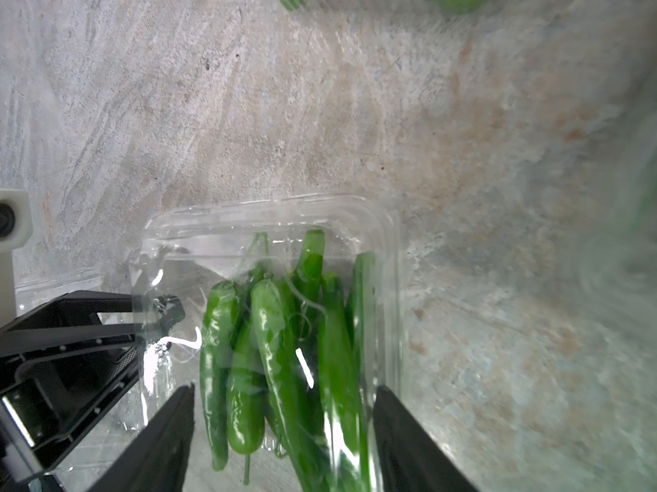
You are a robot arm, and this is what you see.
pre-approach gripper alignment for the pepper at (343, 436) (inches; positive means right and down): [+0.7, +0.6]
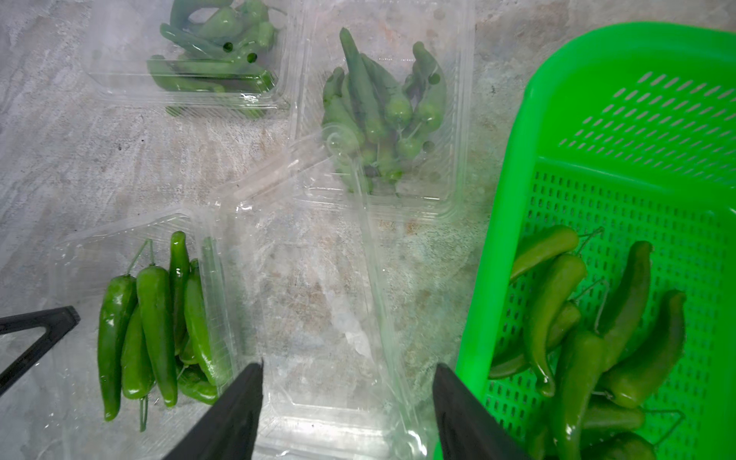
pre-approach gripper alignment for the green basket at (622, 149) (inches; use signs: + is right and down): [+8.3, -2.0]
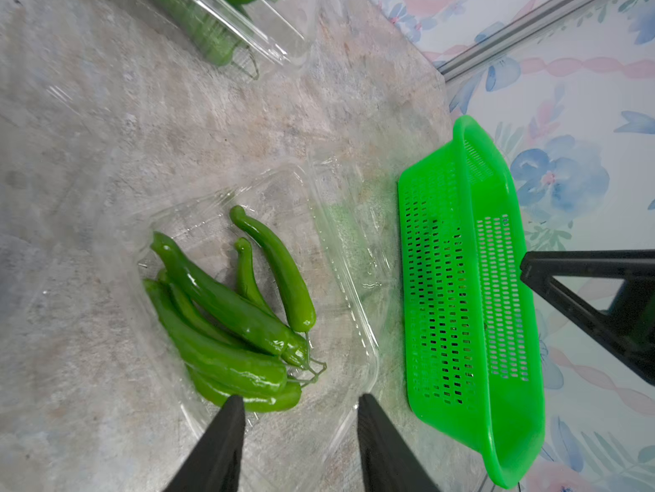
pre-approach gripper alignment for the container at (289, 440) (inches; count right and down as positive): [-0.4, +5.5]
